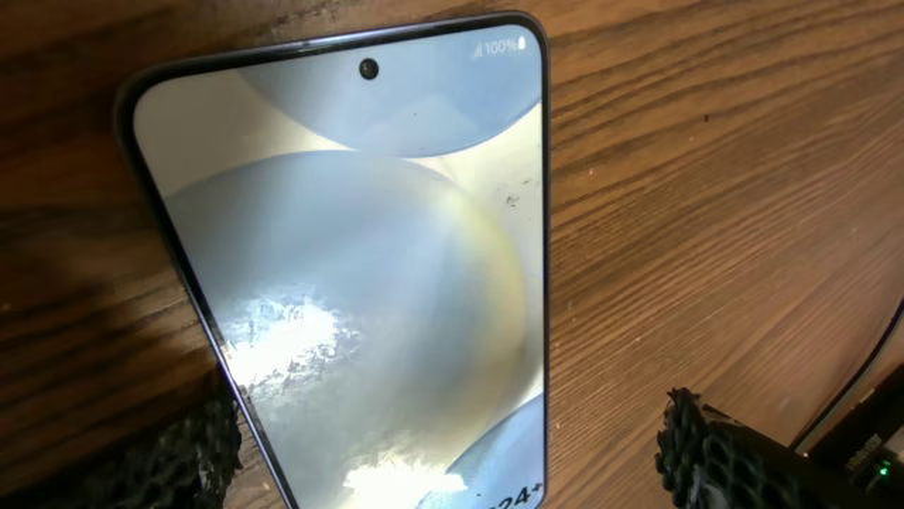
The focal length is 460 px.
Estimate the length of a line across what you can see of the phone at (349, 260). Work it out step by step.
Physical span ≈ 8.3 cm
Opposite edges: (175, 260), (547, 260)
Span in pixels = 547 - 175 = 372 px
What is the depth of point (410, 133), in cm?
8.8
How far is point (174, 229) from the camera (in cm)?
7.6
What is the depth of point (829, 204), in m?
0.205
